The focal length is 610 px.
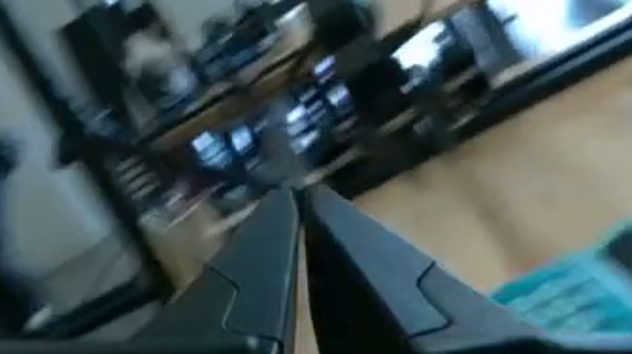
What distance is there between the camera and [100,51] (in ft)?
9.81

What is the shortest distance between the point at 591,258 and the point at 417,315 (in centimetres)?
36.7

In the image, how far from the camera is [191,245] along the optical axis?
0.74 metres

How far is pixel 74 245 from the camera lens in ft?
12.80

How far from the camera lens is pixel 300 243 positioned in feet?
0.31

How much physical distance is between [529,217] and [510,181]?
0.239 ft

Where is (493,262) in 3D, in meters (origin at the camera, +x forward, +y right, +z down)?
(0.485, 0.132, 0.063)

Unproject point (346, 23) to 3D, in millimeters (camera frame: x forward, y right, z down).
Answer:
(602, 29, -153)

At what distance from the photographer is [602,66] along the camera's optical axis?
0.71 metres

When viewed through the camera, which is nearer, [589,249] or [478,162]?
[589,249]

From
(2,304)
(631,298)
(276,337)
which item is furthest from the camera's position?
(2,304)

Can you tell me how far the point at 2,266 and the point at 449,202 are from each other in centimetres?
66.1

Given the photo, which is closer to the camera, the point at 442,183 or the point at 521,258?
the point at 521,258

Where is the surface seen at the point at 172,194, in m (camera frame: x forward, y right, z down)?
(0.790, -0.188, 0.023)

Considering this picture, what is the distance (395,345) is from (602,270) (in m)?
0.36

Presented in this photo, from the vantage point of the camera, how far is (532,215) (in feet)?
1.70

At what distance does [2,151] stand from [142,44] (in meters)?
2.09

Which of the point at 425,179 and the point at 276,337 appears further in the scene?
the point at 425,179

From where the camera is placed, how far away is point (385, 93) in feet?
2.04

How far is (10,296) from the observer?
2.879 ft

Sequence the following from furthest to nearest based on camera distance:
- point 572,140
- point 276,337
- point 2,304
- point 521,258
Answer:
point 2,304
point 572,140
point 521,258
point 276,337

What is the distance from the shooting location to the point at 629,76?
0.65m

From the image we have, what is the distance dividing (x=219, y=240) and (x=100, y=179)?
0.17 metres
